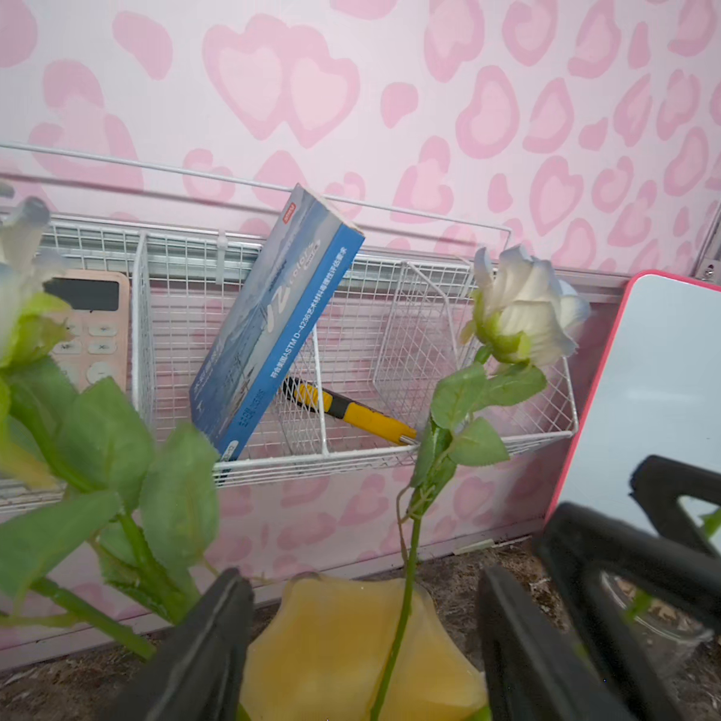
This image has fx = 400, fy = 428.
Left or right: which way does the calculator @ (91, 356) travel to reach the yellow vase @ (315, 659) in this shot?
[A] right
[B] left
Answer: [A] right
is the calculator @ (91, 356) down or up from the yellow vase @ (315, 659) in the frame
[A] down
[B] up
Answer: [B] up
